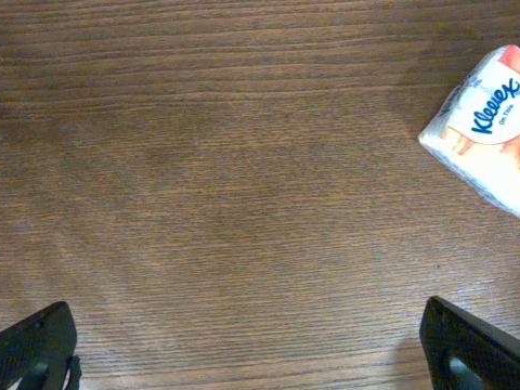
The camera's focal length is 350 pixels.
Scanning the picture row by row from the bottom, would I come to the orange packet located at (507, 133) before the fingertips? No.
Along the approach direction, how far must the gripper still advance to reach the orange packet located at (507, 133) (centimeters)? 7.6 cm.
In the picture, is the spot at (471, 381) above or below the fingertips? Below.
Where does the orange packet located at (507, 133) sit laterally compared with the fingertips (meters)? Right: 0.111 m.
